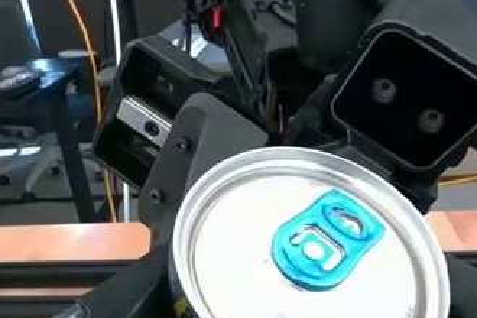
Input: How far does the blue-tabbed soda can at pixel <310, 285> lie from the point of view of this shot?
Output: Around 80 millimeters.
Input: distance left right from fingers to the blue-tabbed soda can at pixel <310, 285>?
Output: Right 3 millimeters.
